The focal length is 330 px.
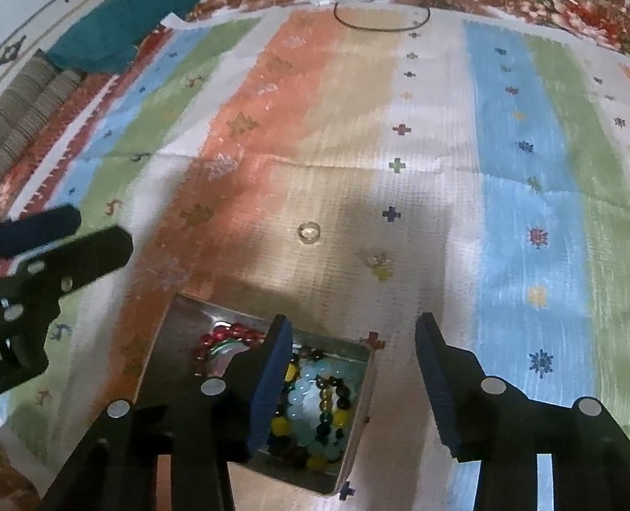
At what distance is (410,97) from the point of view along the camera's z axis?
1.175ft

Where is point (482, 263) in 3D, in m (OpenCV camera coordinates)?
(0.137, 0.008, 0.251)

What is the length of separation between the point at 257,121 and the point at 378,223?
0.205 m

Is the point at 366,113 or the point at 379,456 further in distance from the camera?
the point at 366,113

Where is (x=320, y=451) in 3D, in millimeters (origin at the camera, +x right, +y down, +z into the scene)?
(0, 138, 205)

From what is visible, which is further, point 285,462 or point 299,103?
point 299,103

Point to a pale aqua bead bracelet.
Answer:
[314, 386]

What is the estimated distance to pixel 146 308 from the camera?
27.7 centimetres

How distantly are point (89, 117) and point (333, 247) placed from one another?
0.568 m

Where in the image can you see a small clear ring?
[309, 233]

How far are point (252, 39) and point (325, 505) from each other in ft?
2.092

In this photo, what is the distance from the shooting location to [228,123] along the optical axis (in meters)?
0.384

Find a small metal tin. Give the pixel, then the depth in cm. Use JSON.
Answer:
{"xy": [165, 334], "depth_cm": 21.1}

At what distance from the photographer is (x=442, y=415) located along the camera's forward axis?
7.8cm

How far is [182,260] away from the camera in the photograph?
0.298m

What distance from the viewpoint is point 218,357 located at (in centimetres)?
25.0

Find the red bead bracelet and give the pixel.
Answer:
(222,338)

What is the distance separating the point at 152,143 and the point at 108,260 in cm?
34.9

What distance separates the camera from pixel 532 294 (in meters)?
0.231

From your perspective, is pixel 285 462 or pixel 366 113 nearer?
pixel 285 462

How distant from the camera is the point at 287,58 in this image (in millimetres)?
436
